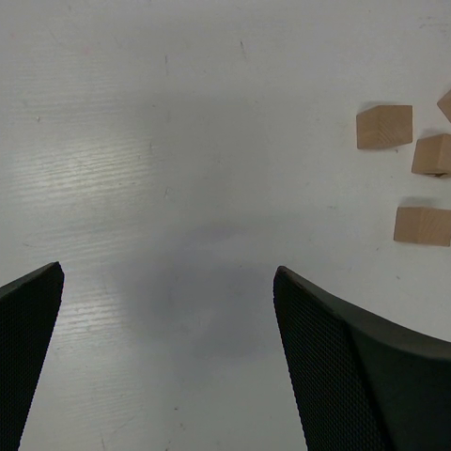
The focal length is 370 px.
Input: Treating the image as a 2D array with row 0 at the bottom, is the block at (420, 225) in a lower-numbered row than the small cube at (443, 155)?
Output: yes
Input: Should someone behind the camera, looking the same way, grab the block at (420, 225) with their right or left hand if they want to reach across their body?
Output: left
Input: If someone looks at a mirrored copy of this photo, which side, right or left, should they search for the small cube at (443, 155)?
Output: left
Input: A puck slides from the small cube at (443, 155) horizontally toward the left border of the image. Will it go over the image's central vertical line?
Output: yes
